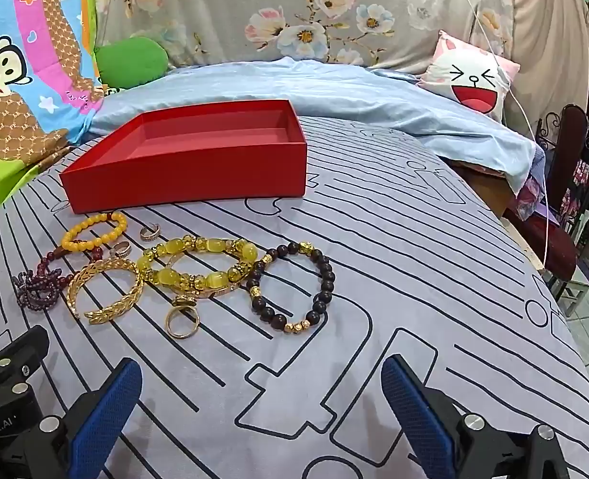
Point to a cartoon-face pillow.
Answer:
[476,81]

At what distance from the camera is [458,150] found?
1.901ft

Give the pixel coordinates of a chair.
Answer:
(569, 141)

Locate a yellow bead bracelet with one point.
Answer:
(95,232)

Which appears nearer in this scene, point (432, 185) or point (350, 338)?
point (350, 338)

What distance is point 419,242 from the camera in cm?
22.2

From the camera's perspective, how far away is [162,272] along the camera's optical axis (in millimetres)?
173

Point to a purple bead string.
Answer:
[38,287]

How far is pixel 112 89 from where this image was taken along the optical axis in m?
0.900

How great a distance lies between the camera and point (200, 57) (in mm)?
1144

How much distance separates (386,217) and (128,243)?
8.47 inches

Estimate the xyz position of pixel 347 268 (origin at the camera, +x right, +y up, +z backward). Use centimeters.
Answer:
(3.6, -1.9, -19.6)

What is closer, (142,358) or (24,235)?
(142,358)

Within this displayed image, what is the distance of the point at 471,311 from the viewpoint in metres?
0.167

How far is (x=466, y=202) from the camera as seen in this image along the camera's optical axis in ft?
0.942

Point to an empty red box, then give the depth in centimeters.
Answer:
[189,182], 24.9 centimeters

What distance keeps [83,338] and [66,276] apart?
68 millimetres

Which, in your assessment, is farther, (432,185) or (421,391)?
(432,185)

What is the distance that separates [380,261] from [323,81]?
771 mm

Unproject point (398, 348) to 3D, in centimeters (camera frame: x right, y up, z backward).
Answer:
(5.7, -5.7, -14.6)

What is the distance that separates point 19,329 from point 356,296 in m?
0.235

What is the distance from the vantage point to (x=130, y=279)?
182 millimetres

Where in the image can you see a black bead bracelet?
(292,287)
